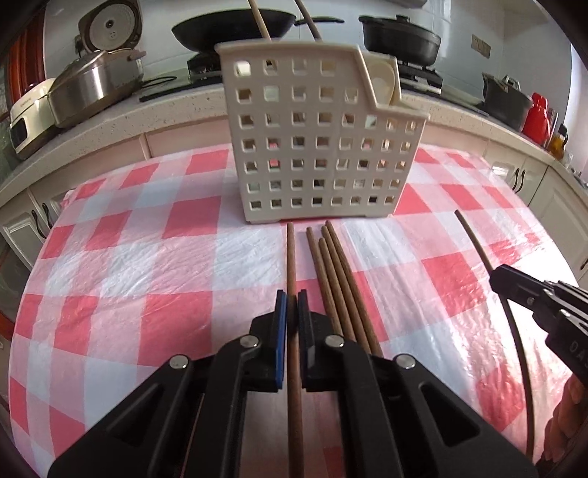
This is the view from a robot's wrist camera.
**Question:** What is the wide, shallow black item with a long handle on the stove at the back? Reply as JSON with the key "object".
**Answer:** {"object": "frying pan"}

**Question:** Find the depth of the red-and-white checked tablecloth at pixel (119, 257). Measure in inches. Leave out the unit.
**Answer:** 6.8

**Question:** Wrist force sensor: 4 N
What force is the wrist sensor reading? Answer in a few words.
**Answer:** 4 N

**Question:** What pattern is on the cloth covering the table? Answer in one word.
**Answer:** Checked

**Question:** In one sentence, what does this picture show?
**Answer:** A black gripper reaches over a checked tablecloth with several thin sticks and a cream perforated basket on it, in a kitchen with pots and pans in the background.

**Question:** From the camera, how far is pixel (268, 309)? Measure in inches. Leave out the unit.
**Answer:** 5.8

